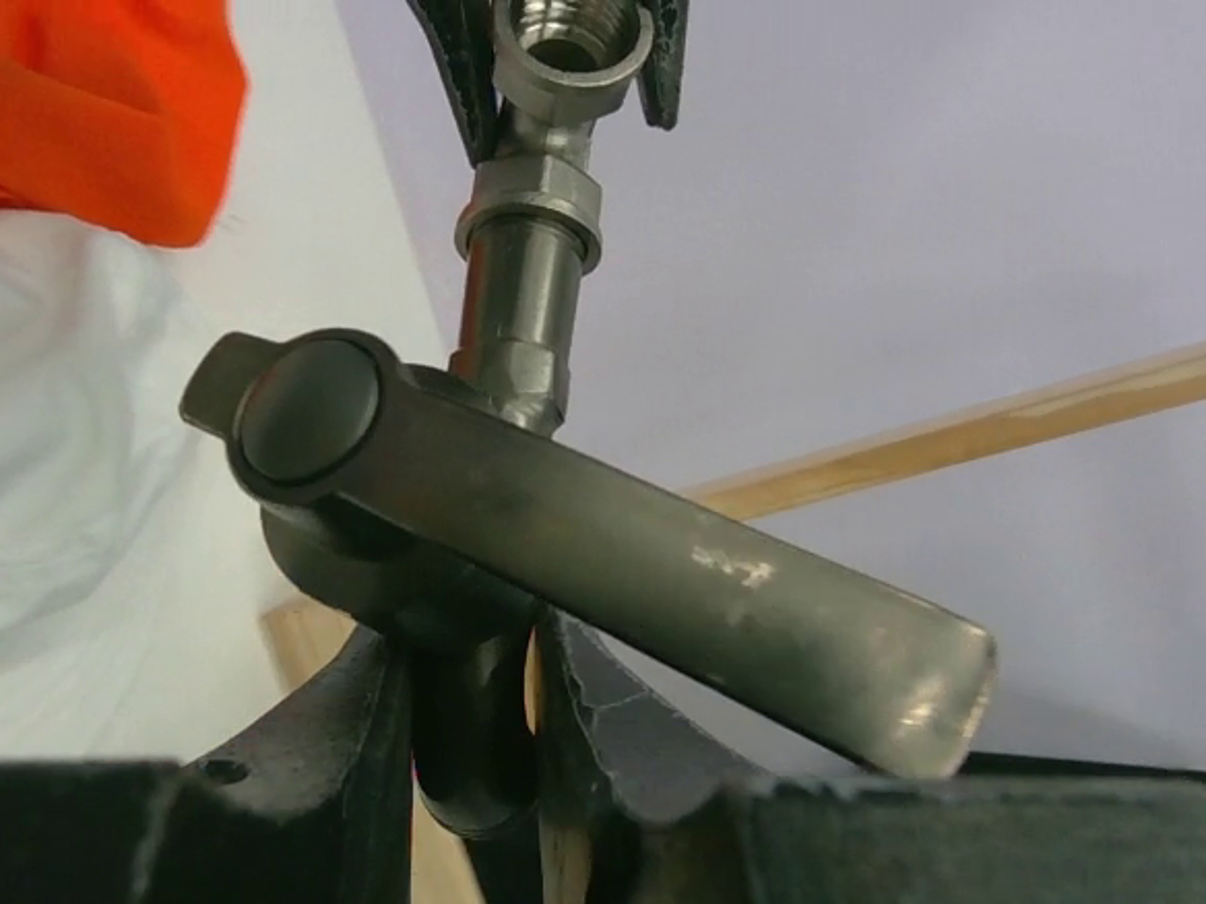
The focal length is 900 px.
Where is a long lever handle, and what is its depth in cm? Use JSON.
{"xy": [853, 661], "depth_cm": 7.8}
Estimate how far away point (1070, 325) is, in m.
0.57
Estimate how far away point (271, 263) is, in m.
0.50
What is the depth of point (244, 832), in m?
0.04
